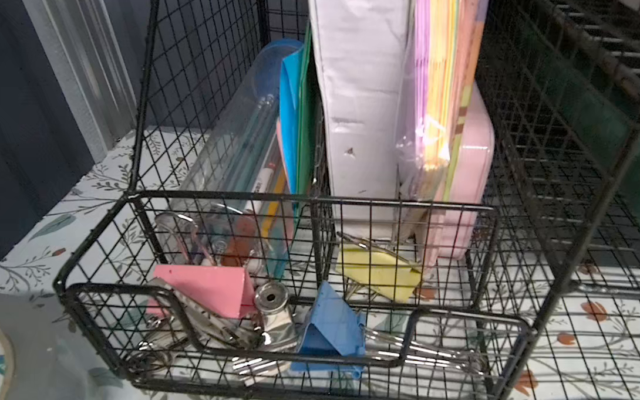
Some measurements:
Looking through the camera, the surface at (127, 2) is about 0.41 m away.
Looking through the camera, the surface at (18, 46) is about 0.35 m away.
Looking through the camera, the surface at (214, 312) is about 0.19 m away.
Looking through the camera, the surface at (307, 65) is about 0.19 m away.
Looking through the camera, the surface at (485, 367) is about 0.20 m away.
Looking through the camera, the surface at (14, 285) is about 0.27 m away.
